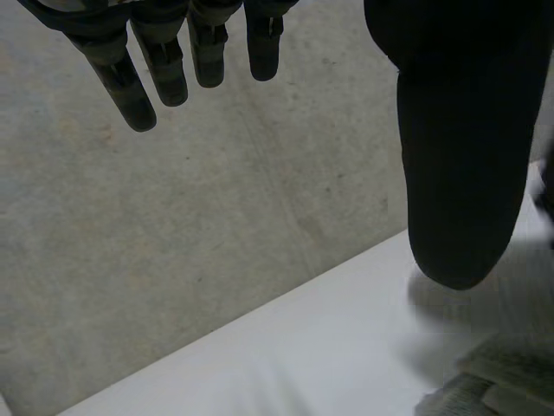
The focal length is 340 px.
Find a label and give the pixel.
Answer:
(485, 394)

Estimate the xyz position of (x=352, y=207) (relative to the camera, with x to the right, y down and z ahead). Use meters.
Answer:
(0.159, -0.007, 0.722)

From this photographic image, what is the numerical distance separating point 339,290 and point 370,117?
37.9cm

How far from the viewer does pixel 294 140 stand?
2.259ft

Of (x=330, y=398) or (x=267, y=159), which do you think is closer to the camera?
(x=330, y=398)

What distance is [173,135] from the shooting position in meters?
0.628

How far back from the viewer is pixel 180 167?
630 mm

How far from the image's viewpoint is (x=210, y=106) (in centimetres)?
64.6

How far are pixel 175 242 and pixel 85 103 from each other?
0.289 metres

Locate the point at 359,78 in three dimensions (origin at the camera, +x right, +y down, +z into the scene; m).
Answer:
(0.176, -0.284, 0.727)

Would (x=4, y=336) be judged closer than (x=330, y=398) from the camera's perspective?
No

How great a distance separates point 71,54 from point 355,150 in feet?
1.838

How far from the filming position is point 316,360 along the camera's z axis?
44.7 centimetres

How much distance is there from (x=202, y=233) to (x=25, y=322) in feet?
1.072

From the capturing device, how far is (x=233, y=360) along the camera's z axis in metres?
0.521

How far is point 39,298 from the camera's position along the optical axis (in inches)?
22.46

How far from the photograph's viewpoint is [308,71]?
2.287ft

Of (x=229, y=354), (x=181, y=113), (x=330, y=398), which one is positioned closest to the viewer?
(x=330, y=398)
